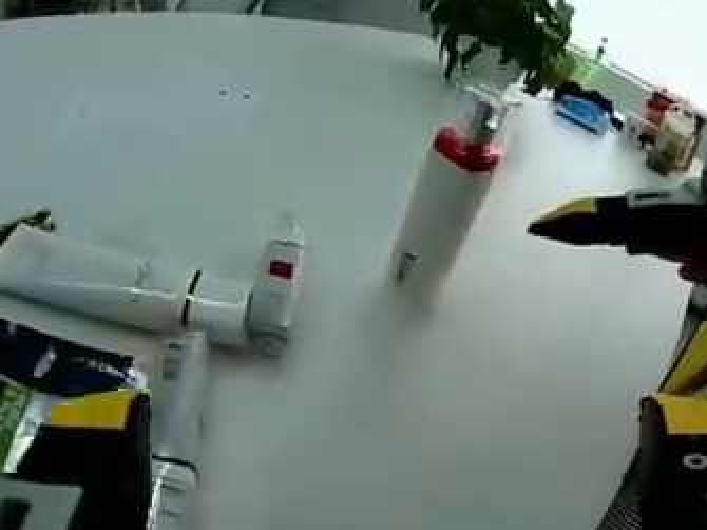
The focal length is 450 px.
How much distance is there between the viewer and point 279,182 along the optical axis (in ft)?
1.389

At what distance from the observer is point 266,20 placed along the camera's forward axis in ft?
3.377

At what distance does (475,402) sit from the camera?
0.903 ft

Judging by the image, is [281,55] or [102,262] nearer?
[102,262]

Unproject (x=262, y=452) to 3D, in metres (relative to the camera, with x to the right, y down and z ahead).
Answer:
(-0.049, 0.099, 0.217)

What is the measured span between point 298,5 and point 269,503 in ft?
12.125

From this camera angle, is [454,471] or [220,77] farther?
[220,77]

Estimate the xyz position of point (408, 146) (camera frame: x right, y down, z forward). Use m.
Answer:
(0.072, -0.156, 0.574)

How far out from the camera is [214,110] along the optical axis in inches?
20.27

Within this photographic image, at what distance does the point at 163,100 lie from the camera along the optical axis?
1.645 feet

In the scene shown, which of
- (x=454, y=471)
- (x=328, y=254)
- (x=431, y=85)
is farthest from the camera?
(x=431, y=85)

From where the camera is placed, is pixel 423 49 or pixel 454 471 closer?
pixel 454 471

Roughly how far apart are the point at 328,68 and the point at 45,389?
746mm

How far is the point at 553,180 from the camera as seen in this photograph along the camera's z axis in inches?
24.89

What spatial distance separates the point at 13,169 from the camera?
0.321m

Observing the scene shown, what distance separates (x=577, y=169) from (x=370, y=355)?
2.018ft

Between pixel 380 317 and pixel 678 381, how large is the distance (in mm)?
207

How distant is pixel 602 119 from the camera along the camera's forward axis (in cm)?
101.3

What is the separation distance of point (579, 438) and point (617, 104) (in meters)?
2.269

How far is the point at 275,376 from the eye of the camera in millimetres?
258

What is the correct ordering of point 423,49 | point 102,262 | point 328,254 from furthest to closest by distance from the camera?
point 423,49 > point 328,254 > point 102,262

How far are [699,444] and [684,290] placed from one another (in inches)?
20.38

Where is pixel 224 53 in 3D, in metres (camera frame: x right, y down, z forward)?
(-0.240, -0.369, 0.713)
